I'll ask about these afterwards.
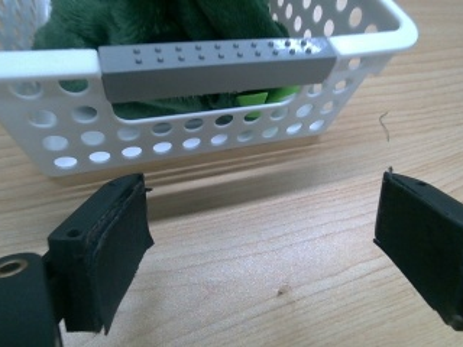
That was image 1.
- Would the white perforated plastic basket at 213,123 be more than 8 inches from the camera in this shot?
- no
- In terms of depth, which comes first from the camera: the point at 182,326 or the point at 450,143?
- the point at 182,326
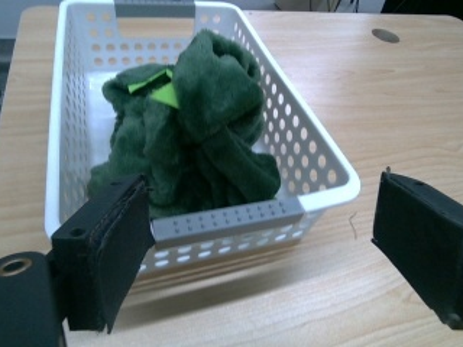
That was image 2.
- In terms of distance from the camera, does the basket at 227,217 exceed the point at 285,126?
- no
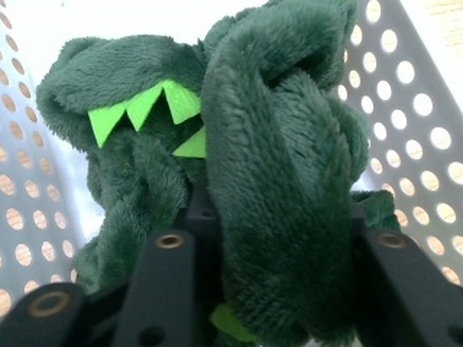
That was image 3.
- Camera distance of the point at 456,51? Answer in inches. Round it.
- 8 inches
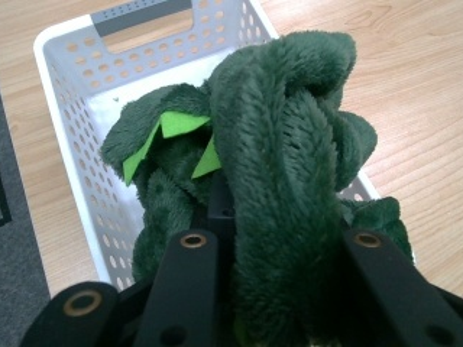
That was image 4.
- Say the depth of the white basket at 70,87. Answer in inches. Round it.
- 10 inches
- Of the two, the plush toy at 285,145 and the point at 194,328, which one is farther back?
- the plush toy at 285,145
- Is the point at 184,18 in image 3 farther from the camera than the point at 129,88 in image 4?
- no
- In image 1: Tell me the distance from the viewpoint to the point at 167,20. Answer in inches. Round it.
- 6 inches
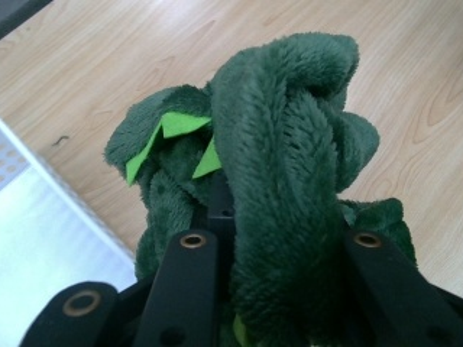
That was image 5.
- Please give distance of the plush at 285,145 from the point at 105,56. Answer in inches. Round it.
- 15 inches
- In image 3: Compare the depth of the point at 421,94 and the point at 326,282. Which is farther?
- the point at 421,94
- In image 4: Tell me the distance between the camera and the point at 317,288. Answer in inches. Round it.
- 3 inches
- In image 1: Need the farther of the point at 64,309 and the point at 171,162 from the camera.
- the point at 171,162
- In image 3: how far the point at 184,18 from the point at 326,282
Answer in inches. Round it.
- 7 inches
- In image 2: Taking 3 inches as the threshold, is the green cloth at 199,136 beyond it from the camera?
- yes
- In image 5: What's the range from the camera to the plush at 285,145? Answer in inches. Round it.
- 3 inches
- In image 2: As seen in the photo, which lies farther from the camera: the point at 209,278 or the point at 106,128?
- the point at 106,128
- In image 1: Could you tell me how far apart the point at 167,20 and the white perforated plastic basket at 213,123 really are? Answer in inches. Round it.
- 2 inches
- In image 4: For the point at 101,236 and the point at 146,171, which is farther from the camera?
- the point at 101,236
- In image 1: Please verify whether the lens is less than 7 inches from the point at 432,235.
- yes
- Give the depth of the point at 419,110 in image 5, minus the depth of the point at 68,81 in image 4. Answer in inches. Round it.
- 3 inches
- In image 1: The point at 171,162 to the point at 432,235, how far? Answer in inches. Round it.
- 5 inches
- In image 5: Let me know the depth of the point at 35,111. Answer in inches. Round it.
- 14 inches
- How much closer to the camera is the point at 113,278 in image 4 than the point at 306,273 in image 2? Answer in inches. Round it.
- 2 inches
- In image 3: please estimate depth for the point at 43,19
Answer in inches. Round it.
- 7 inches
